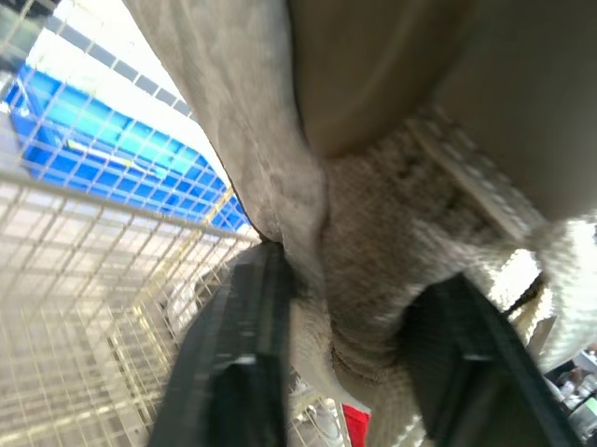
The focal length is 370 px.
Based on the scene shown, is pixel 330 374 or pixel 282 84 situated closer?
pixel 282 84

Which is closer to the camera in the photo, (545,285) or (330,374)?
(545,285)

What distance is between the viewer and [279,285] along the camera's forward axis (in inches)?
2.70

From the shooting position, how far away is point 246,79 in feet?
0.205

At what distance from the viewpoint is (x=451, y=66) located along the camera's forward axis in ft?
0.178

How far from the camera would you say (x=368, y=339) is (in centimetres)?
8.1

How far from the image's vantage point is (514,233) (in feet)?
0.198

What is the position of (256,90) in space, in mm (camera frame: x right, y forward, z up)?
(-8, 62, 22)

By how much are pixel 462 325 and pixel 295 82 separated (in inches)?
1.92

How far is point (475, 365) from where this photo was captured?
2.40 inches

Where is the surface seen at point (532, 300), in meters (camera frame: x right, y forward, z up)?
(0.055, 0.088, -0.019)

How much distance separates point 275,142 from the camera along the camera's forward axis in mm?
64

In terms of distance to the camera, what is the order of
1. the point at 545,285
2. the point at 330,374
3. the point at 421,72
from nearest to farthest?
the point at 421,72 → the point at 545,285 → the point at 330,374

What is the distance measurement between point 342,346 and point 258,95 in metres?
0.061

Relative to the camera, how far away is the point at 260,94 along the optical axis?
62 mm

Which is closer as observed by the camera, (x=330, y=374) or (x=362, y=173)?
(x=362, y=173)

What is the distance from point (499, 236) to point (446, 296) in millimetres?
13

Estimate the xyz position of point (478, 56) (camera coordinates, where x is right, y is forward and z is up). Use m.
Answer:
(0.025, 0.053, 0.024)

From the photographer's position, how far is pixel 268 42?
0.189ft

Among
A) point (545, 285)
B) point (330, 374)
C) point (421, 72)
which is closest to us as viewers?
point (421, 72)

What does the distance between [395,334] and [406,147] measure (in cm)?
4.1

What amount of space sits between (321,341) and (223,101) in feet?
0.209

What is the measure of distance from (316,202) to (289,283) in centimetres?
1.8
